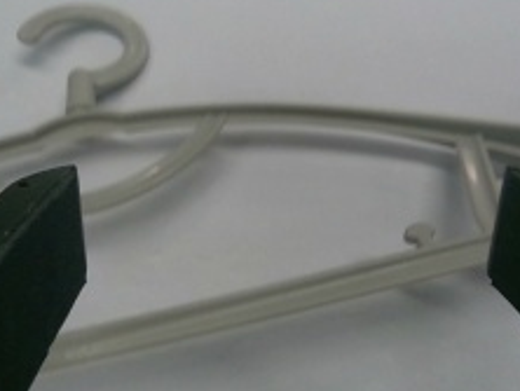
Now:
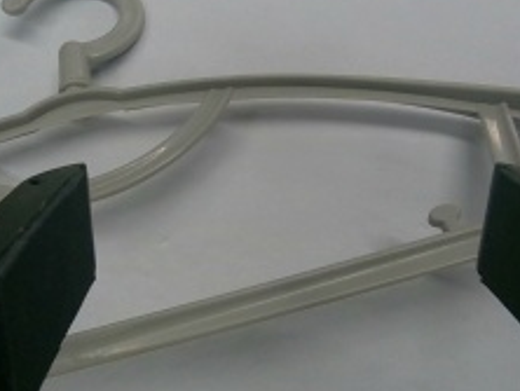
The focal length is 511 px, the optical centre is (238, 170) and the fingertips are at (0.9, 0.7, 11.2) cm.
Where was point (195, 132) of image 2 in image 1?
[189, 153]
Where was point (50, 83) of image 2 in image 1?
[57, 106]
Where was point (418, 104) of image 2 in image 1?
[399, 134]
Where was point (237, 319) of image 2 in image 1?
[221, 326]
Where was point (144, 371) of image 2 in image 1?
[129, 376]
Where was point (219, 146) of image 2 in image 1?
[211, 168]
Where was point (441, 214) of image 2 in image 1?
[417, 231]
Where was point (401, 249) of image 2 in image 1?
[378, 261]
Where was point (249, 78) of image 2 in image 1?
[243, 105]
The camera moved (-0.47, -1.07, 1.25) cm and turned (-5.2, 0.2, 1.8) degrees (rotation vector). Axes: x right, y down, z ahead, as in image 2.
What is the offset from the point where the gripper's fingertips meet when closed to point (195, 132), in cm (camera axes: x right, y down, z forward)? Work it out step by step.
Match in image 1: (189, 153)
Lens distortion: small
With the camera's turn undone = (189, 153) rotated by (5.2, -0.2, -1.8) degrees = (186, 108)
Parallax in y = 108 - 132 = -24 px
Pixels from centre = 108 - 170 = -62 px
Depth = (focal length · move down - pixels from centre · move ahead) / parallax = (511 · (-1.07) - (-62) · 1.25) / (-24) = (-546.77 - (-77.5)) / (-24) = -469.27 / (-24) = 19.6 cm
Right of the camera = (x - centre x) · depth / focal length = (195 - 238) · 19.6 / 511 = -1.6 cm
Down from the camera = (y - centre y) · depth / focal length = (132 - 170) · 19.6 / 511 = -1.5 cm
Offset = (right, down, depth) - fingertips = (-1.6, -1.5, 19.6) - (0.9, 0.7, 11.2) = (-2.5, -2.2, 8.4) cm
Between the fingers? no
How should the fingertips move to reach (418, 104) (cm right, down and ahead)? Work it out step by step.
Match in image 1: (399, 134)
Lens distortion: small
With the camera's turn undone = (399, 134) rotated by (5.2, -0.2, -1.8) degrees = (397, 82)
Parallax in y = 82 - 104 = -22 px
Pixels from centre = 82 - 170 = -88 px
Depth = (focal length · move down - pixels from centre · move ahead) / parallax = (511 · (-1.07) - (-88) · 1.25) / (-22) = (-546.77 - (-110)) / (-22) = -436.77 / (-22) = 19.9 cm
Right of the camera = (x - centre x) · depth / focal length = (418 - 238) · 19.9 / 511 = 7.0 cm
Down from the camera = (y - centre y) · depth / focal length = (104 - 170) · 19.9 / 511 = -2.6 cm
Offset = (right, down, depth) - fingertips = (7.0, -2.6, 19.9) - (0.9, 0.7, 11.2) = (6.1, -3.3, 8.7) cm
Between the fingers? no
